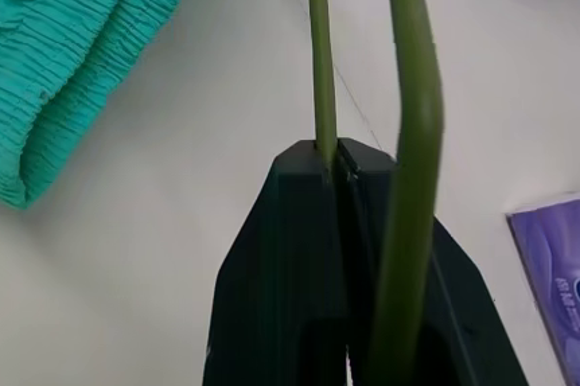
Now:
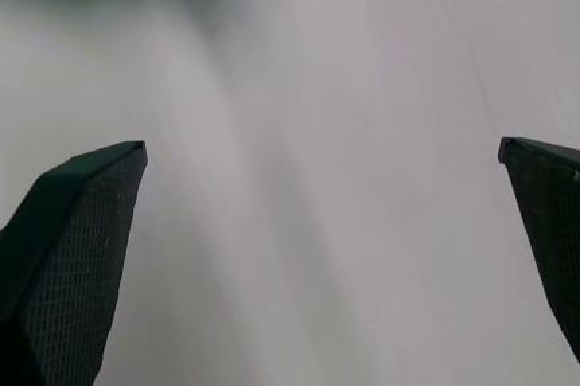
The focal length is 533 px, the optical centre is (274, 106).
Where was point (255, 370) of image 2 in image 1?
out of view
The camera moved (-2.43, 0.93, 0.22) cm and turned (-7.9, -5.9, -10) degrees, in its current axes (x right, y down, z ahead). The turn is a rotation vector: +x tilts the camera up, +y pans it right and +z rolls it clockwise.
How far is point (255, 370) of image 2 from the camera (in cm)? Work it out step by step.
Match in image 1: out of view, so can't triangulate
Estimated depth ≈ 19.0 cm
